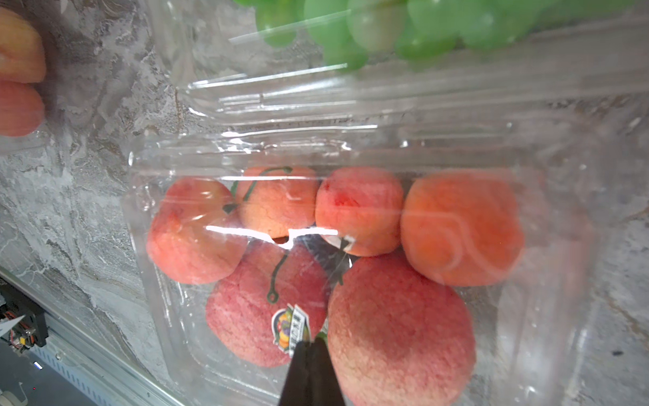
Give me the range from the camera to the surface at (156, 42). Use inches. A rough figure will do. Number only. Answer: 7
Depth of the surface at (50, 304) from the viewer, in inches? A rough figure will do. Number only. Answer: 13
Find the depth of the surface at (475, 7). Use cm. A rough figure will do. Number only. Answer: 7
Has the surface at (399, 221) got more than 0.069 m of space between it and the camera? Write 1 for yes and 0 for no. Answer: 1
